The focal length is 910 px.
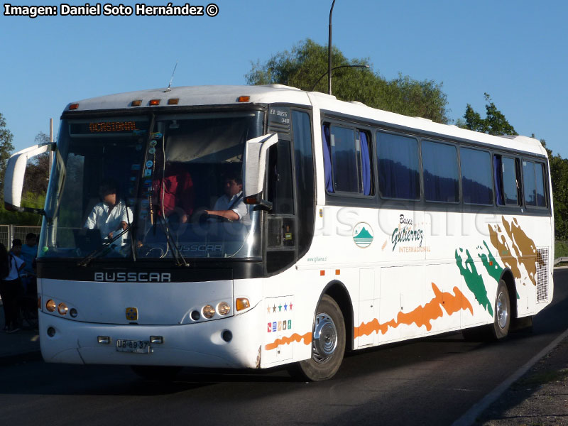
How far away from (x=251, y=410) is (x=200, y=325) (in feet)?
3.27

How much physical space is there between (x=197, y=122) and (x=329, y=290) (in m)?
2.75

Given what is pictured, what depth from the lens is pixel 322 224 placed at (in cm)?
1062

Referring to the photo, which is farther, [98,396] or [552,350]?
[552,350]

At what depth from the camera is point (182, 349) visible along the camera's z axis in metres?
9.20

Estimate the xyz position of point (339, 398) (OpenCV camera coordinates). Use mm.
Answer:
(580, 1957, 9578)

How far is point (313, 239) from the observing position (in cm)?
1041

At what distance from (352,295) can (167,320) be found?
2840 mm

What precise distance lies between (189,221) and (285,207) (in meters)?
1.16

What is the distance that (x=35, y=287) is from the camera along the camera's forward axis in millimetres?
18266

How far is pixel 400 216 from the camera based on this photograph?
12.6 meters

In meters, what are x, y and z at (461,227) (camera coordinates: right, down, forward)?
(2.86, 0.23, 14.66)

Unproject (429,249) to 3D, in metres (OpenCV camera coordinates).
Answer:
(2.17, 0.55, 13.57)

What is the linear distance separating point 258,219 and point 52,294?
241 centimetres

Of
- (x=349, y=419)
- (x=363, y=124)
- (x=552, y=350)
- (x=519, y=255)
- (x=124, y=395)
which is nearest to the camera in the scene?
(x=349, y=419)

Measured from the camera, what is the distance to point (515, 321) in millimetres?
17531

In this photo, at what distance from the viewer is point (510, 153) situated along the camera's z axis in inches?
678

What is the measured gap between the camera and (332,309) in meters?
10.9

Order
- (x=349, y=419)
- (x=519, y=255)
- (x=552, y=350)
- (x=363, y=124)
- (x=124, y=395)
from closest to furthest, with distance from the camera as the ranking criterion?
(x=349, y=419) → (x=124, y=395) → (x=363, y=124) → (x=552, y=350) → (x=519, y=255)

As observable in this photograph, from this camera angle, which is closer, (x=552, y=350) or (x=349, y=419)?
(x=349, y=419)

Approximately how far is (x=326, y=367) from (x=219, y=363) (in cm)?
198

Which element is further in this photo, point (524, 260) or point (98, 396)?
point (524, 260)

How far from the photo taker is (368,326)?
11688 millimetres
